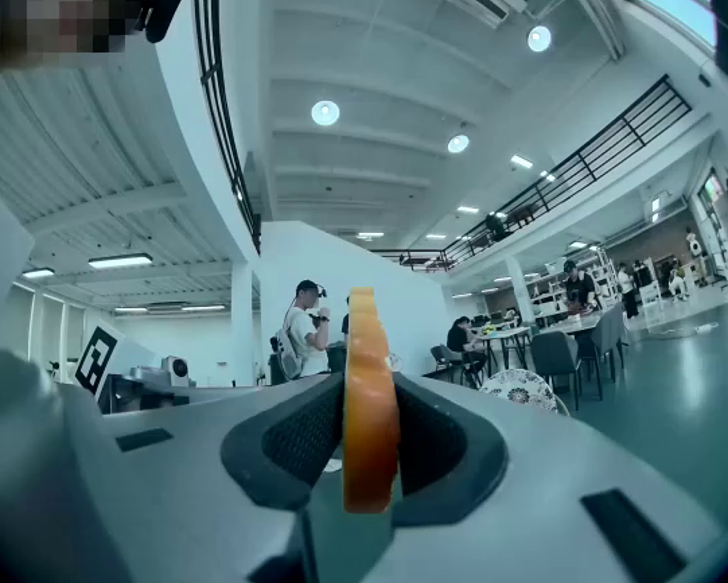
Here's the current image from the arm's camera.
1. What's the depth to point (x=248, y=133) in feet?
9 feet.
2. what depth is point (x=486, y=107) at
Report lengths in feet.
10 feet.
3. Calculate the distance from point (x=468, y=124) to point (x=248, y=133). Report lengths in feet.
16 feet.
